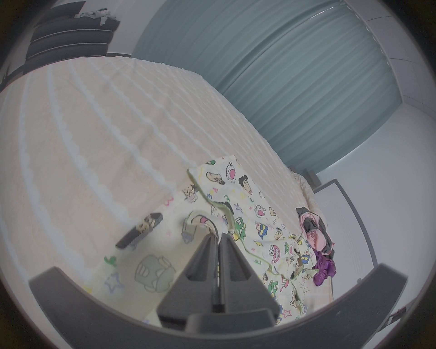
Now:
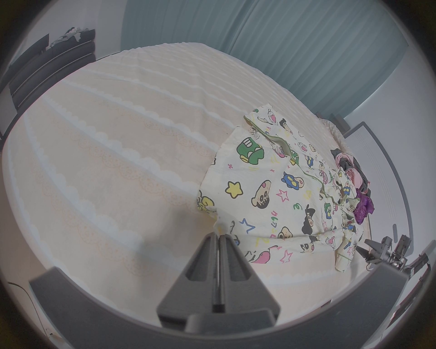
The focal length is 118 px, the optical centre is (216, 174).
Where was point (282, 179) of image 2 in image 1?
hidden
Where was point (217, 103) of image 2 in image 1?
[160, 147]
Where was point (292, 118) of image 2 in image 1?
[259, 173]
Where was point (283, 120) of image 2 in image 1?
[245, 176]
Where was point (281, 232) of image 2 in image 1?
hidden
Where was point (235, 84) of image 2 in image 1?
[203, 126]
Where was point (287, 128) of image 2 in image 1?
[247, 186]
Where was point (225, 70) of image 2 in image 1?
[203, 108]
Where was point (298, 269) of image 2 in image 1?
out of view
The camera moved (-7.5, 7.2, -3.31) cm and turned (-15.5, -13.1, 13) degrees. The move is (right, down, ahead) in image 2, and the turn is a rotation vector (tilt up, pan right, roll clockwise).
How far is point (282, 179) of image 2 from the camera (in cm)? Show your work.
Match in image 1: hidden, so can't triangulate
Estimated depth ≈ 20.2 cm
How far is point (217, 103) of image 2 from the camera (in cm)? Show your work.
Match in image 1: (160, 147)
Lens distortion: too large to triangulate
Estimated depth ≈ 24.1 cm
